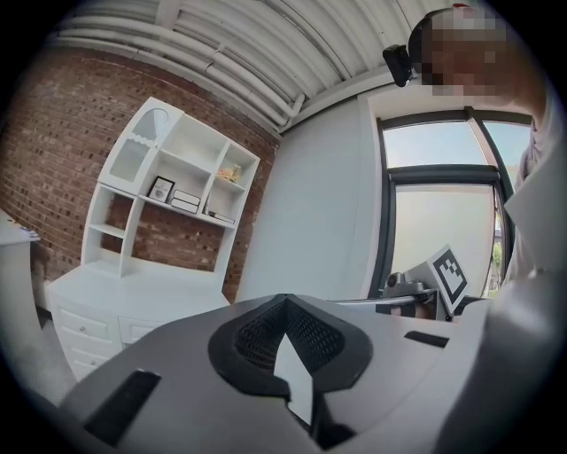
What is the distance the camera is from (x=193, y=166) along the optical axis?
78.0 cm

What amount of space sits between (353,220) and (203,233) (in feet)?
3.942

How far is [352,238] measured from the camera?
2.319 ft

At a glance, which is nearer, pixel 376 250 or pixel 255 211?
pixel 376 250

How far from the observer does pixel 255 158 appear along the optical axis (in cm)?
109.5

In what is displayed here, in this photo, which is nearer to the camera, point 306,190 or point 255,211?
point 306,190

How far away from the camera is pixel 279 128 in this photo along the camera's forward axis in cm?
139.0

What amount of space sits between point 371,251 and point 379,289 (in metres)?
0.312

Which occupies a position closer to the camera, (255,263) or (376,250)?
(376,250)

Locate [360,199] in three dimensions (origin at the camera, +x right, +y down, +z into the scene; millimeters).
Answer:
(441, -166, 715)

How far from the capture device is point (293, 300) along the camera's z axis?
0.317 ft

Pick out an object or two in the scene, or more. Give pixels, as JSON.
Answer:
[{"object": "desk", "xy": [133, 288]}]

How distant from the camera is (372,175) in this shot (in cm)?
69.1

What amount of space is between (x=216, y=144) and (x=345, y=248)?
1.275 metres

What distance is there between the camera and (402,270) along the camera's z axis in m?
0.708

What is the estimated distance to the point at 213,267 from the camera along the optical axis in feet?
3.863

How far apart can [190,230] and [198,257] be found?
0.259 metres

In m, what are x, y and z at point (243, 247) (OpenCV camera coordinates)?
(-0.443, 0.219, 1.383)
